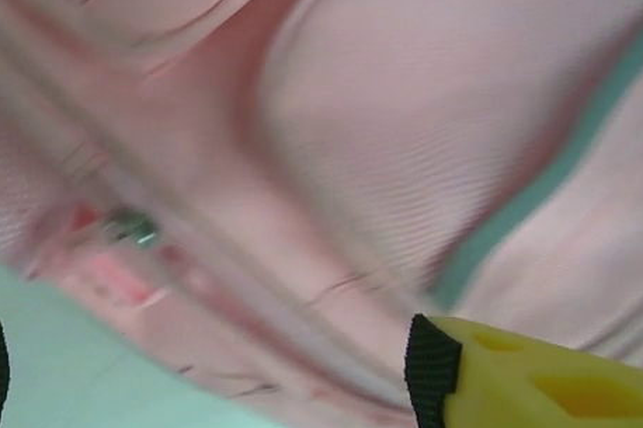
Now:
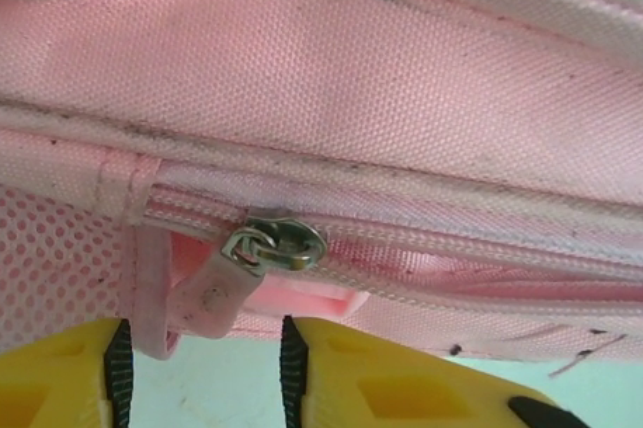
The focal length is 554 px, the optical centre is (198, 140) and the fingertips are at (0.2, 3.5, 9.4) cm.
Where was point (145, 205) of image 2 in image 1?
[85, 176]
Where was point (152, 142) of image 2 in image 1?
[110, 147]
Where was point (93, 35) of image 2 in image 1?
[112, 87]
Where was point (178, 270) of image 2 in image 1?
[71, 224]
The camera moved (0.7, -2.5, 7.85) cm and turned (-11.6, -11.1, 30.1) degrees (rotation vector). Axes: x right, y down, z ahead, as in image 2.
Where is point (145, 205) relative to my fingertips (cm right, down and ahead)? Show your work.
Match in image 1: (85, 176)
Lens distortion: small
Without the rotation = (85, 176) rotated by (11.6, 11.1, -30.1) degrees = (193, 92)
Parallax in y = 92 − 205 = -113 px
Pixels from centre = 92 − 140 = -48 px
Depth = (focal length × move down − pixels from centre × move ahead) / parallax = (554 × (-2.5) − (-48) × 7.85) / (-113) = (-1385 − (-376.8)) / (-113) = -1008.2 / (-113) = 8.9 cm
Right of the camera = (x − centre x) × depth / focal length = (145 − 198) × 8.9 / 554 = -0.9 cm
Down from the camera = (y − centre y) × depth / focal length = (205 − 140) × 8.9 / 554 = 1.0 cm
From the fingertips = (right, down, depth) − fingertips = (-0.9, 1.0, 8.9) − (0.2, 3.5, 9.4) = (-1.1, -2.5, -0.5) cm
Is that point where the fingertips would close? no
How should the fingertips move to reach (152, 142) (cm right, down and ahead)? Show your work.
Match in image 1: (110, 147)
Lens distortion: small
Without the rotation = (110, 147) rotated by (11.6, 11.1, -30.1) degrees = (199, 55)
Parallax in y = 55 − 142 = -87 px
Pixels from centre = 55 − 140 = -85 px
Depth = (focal length × move down − pixels from centre × move ahead) / parallax = (554 × (-2.5) − (-85) × 7.85) / (-87) = (-1385 − (-667.25)) / (-87) = -717.75 / (-87) = 8.2 cm
Right of the camera = (x − centre x) × depth / focal length = (152 − 198) × 8.2 / 554 = -0.7 cm
Down from the camera = (y − centre y) × depth / focal length = (142 − 140) × 8.2 / 554 = 0.0 cm
From the fingertips = (right, down, depth) − fingertips = (-0.7, 0.0, 8.2) − (0.2, 3.5, 9.4) = (-0.9, -3.5, -1.2) cm
Is that point where the fingertips would close? no
